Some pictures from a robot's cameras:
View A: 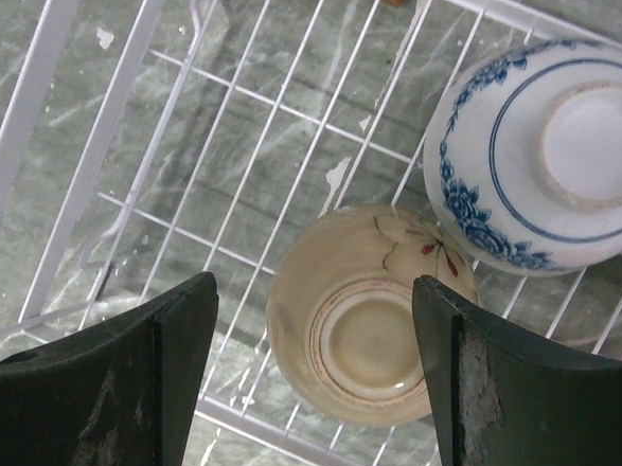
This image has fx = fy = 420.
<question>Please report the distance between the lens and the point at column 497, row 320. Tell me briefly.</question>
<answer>9.6 cm.</answer>
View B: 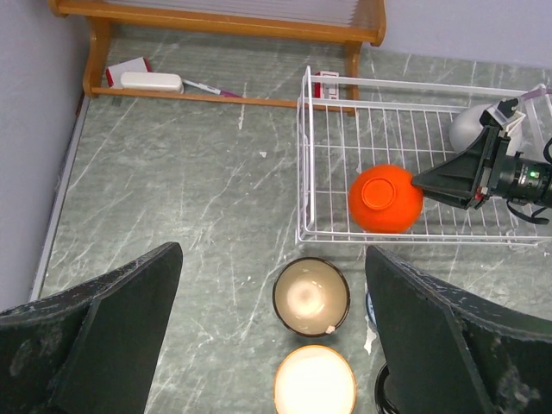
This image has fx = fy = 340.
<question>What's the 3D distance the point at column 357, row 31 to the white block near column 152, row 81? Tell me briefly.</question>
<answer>Close to 35.8 cm.</answer>
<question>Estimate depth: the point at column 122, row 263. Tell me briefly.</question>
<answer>It's about 52.8 cm away.</answer>
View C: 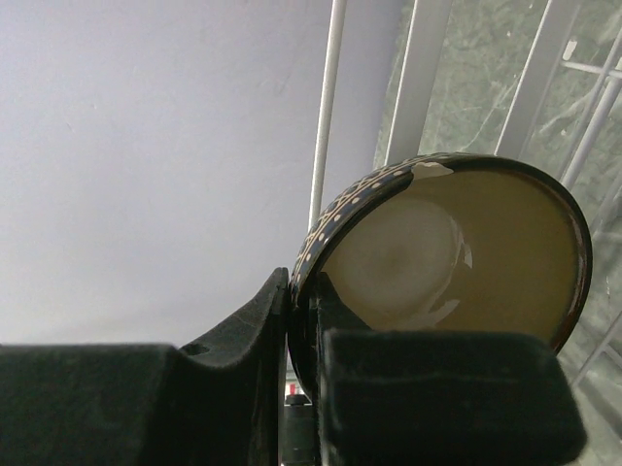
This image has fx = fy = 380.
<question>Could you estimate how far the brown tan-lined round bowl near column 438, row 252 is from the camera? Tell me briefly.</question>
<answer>Looks like 15.3 cm.</answer>
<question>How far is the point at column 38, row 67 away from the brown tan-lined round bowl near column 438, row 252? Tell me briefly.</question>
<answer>It's about 59.1 cm.</answer>
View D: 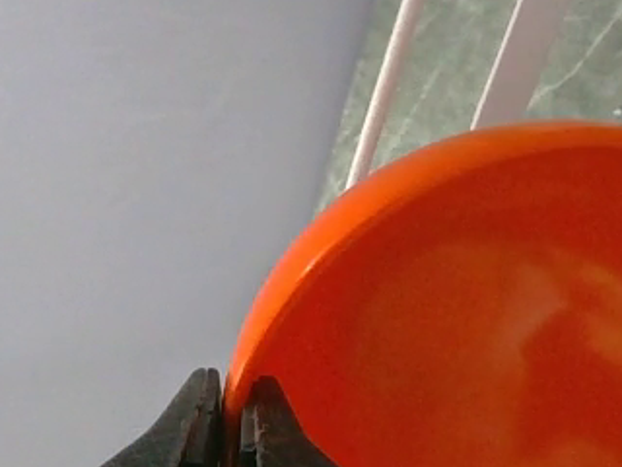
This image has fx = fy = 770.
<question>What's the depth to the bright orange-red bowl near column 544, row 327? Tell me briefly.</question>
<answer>The bright orange-red bowl near column 544, row 327 sits about 17.8 cm away.</answer>
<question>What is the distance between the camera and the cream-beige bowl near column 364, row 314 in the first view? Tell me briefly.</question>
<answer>Around 16.5 cm.</answer>
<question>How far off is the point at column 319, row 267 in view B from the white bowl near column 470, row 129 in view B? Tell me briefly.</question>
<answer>About 35.4 cm.</answer>
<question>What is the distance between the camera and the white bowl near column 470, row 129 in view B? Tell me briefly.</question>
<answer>Looks like 57.1 cm.</answer>
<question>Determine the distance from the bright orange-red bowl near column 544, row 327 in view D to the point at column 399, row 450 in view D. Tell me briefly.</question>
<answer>About 4.5 cm apart.</answer>
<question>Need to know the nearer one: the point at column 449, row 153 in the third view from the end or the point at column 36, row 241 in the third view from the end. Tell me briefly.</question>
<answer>The point at column 36, row 241 in the third view from the end, I think.</answer>
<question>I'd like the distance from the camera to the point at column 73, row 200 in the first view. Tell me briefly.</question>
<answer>The point at column 73, row 200 in the first view sits about 27.3 cm away.</answer>
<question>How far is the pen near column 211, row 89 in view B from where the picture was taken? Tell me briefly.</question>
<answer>63.6 cm.</answer>
